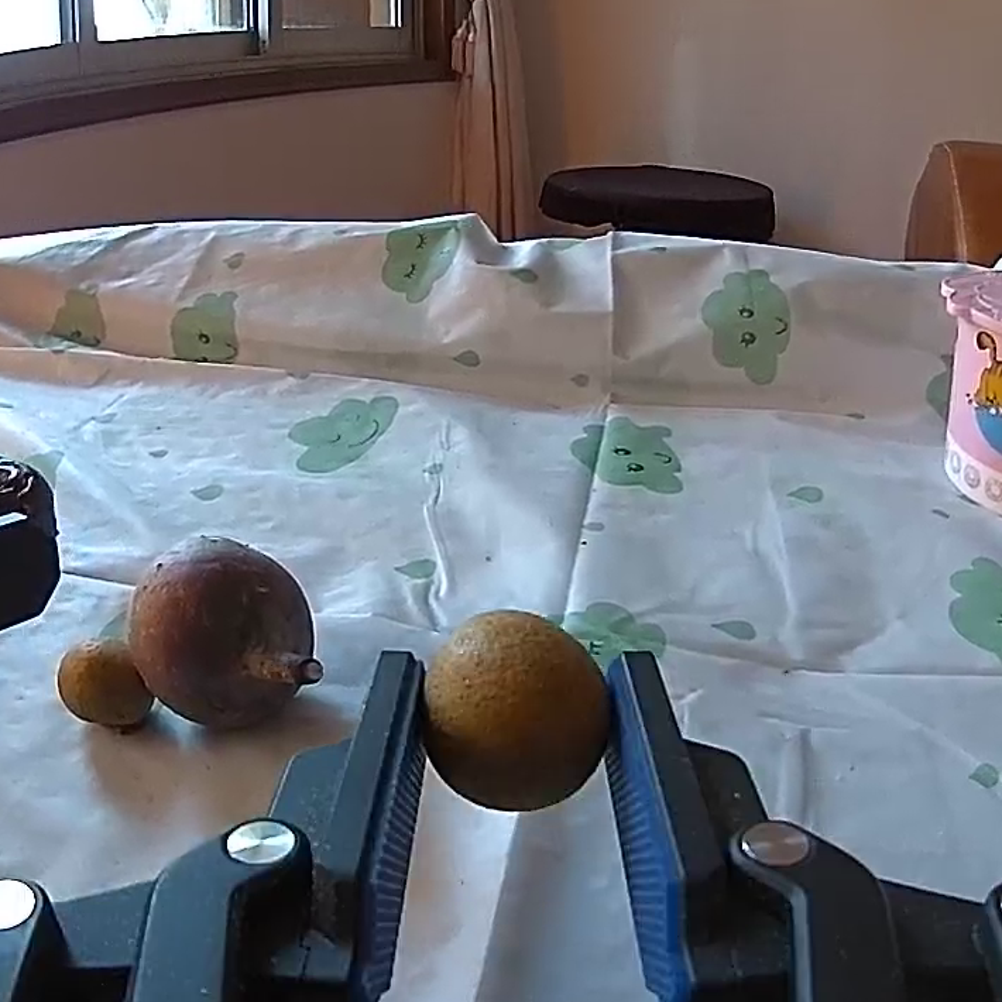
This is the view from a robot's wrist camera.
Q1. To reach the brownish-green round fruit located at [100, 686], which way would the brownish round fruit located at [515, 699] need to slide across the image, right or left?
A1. left

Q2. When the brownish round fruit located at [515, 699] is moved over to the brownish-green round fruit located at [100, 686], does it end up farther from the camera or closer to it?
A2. farther

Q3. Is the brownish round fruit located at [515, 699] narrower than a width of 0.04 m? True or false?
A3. true

